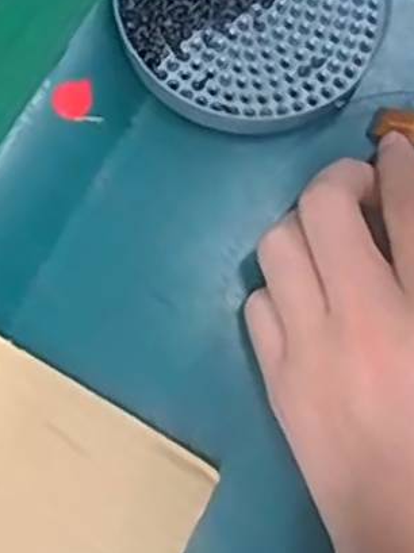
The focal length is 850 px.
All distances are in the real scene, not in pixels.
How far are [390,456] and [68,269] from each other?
0.139 metres

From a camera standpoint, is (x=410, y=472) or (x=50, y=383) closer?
(x=410, y=472)

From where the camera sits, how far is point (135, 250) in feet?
1.133

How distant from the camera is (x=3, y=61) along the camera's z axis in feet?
1.173

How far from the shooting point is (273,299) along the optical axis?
0.312 m

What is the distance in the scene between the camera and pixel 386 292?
0.286m

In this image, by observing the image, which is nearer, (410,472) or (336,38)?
(410,472)

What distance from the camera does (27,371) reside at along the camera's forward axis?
32.6cm

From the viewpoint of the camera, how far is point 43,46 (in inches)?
14.10

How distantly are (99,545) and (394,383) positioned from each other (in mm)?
120

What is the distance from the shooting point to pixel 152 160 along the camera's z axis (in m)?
0.349

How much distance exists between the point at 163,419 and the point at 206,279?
5.6 centimetres

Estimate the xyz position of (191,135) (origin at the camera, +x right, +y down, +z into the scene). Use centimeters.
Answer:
(-0.6, -5.8, 35.1)

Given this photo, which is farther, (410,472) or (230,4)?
(230,4)

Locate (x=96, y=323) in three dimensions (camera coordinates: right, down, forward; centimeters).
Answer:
(-4.3, 1.8, 34.0)

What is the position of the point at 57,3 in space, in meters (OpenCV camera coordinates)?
(-0.066, -0.121, 0.363)

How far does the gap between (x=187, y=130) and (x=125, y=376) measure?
0.334 ft

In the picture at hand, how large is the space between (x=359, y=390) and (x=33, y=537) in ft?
0.418

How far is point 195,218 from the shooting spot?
0.348 metres

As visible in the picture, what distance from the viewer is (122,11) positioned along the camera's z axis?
0.339m

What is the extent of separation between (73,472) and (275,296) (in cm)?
9.6
